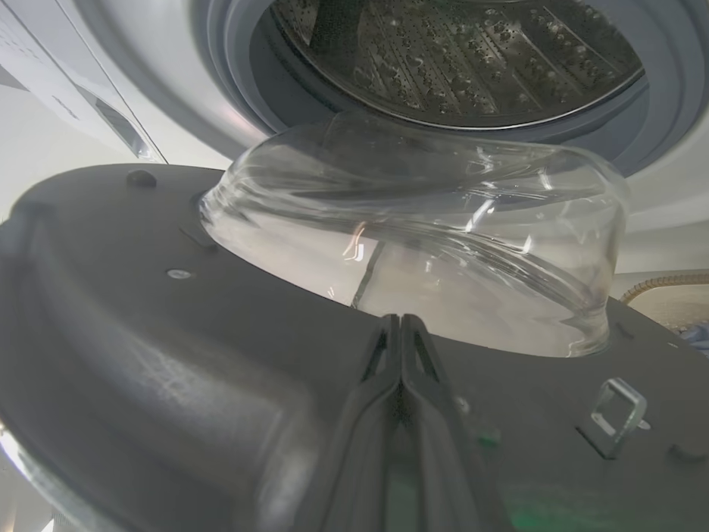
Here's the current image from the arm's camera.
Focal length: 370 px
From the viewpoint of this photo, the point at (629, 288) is 57.5 cm away.
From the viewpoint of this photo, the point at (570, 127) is 36.6 cm away.
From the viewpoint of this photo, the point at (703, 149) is 23.4 cm away.
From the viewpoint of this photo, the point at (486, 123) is 39.8 cm away.
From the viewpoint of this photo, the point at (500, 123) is 39.8 cm away.
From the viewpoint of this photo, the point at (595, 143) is 33.5 cm away.
